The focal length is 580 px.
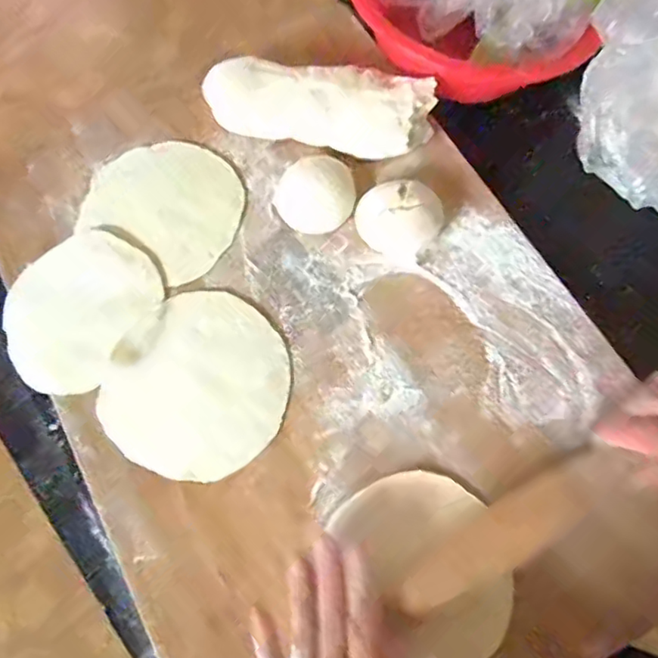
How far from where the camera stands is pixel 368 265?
48.2 centimetres

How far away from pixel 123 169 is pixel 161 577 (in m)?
0.337

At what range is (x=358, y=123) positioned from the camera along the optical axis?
0.498 m

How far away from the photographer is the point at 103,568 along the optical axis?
42.9 cm

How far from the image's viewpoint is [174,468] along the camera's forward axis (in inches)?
16.85

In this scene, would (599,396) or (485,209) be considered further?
(485,209)

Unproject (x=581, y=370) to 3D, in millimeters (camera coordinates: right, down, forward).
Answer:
(194, 32, 447)

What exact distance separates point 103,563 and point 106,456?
0.258ft

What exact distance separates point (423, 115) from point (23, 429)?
42.0 centimetres

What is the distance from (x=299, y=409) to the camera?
0.444 m

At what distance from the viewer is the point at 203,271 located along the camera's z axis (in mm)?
487

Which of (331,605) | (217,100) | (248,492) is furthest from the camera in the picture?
(217,100)

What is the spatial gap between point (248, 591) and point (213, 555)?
34 millimetres

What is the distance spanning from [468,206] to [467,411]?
0.178 meters

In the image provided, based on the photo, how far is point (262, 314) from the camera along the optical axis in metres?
0.472

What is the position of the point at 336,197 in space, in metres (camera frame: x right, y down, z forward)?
(0.007, -0.111, 0.491)

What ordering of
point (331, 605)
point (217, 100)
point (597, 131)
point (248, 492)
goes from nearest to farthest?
point (331, 605), point (248, 492), point (597, 131), point (217, 100)

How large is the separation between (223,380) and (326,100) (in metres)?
0.254

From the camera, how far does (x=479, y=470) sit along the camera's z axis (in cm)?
42.5

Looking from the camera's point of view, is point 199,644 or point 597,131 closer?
point 199,644

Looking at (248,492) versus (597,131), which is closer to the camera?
(248,492)

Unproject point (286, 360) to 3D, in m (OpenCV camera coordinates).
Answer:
(-0.034, 0.025, 0.459)

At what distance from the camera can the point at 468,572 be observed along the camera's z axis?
392mm
